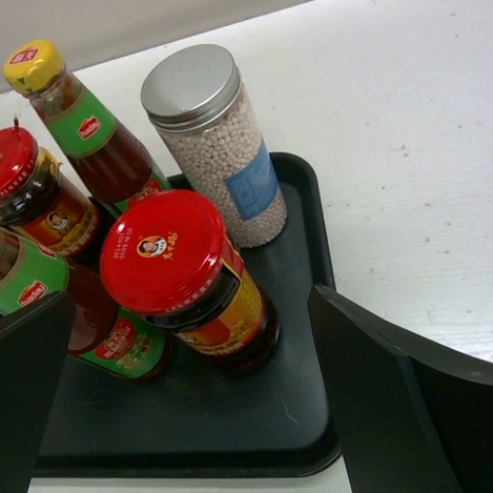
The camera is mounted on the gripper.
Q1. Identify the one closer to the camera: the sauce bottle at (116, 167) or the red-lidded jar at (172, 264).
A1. The red-lidded jar is the nearer one.

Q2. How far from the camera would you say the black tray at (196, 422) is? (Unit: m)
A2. Somewhere near 0.285m.

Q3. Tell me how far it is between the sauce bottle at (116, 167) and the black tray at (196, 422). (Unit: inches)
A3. I'd say 7.2in.

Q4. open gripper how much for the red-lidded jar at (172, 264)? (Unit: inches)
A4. I'd say 2.2in.

